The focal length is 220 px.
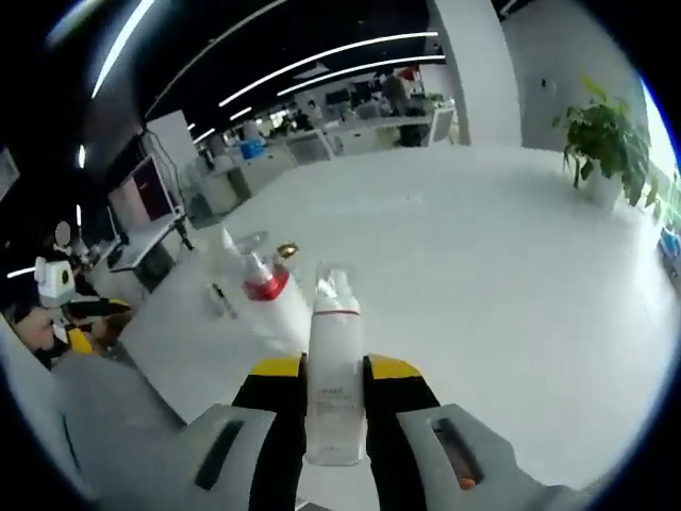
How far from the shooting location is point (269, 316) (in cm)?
20.3

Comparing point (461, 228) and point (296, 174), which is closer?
point (461, 228)

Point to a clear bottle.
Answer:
(334, 373)

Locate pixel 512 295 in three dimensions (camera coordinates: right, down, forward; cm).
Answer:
(23.8, 5.2, 23.5)

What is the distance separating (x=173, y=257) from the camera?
1.757 m

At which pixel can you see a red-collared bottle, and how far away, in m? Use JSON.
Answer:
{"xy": [266, 298], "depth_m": 0.188}

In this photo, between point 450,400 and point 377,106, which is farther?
point 377,106

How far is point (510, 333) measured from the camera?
0.198m

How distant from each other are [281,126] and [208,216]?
8.620ft

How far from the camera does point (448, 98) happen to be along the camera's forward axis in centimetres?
348.9

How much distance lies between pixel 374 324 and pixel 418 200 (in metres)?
0.349

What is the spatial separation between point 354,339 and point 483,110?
110.55 inches

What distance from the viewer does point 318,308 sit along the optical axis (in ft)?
0.410

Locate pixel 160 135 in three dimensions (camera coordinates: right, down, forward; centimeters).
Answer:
(-339.0, -233.5, 287.4)

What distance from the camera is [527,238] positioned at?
298 millimetres

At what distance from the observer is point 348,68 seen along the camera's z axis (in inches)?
141.81

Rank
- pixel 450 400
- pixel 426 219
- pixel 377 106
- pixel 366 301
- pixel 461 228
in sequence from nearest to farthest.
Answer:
1. pixel 450 400
2. pixel 366 301
3. pixel 461 228
4. pixel 426 219
5. pixel 377 106

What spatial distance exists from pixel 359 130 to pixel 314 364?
8.010ft

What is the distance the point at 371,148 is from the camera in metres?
2.185
